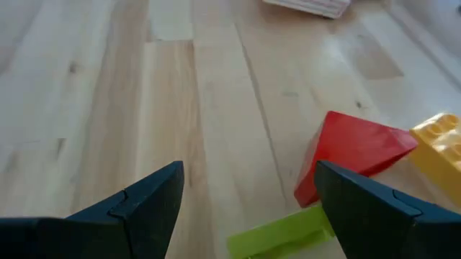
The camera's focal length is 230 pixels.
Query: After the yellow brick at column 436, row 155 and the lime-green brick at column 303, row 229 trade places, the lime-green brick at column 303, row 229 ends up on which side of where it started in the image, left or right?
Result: right
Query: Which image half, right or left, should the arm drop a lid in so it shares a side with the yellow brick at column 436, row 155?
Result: right
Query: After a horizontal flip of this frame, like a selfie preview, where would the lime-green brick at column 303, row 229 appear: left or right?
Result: left
